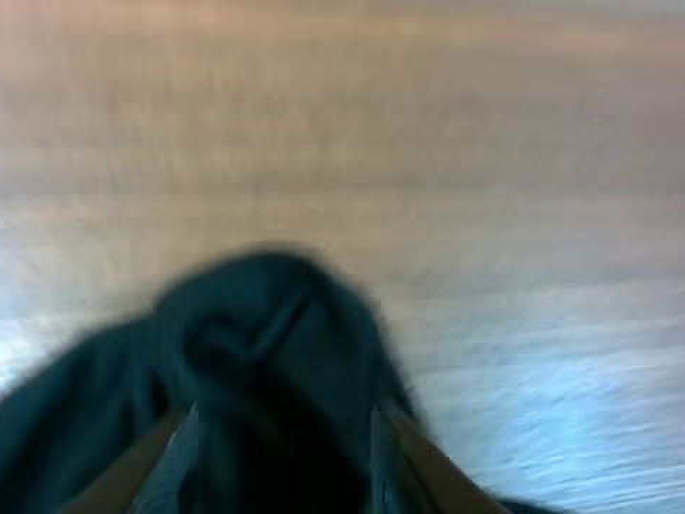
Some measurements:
The gripper needs to line up with the dark cloth at 253,349; what side-to-side move does that take? I need it in cm.
Answer: left by 1.1 cm
How far should the end effector advance along its axis to be level with the dark cloth at 253,349?
1. 1.1 cm
2. 2.3 cm
3. 5.0 cm
Answer: 3.
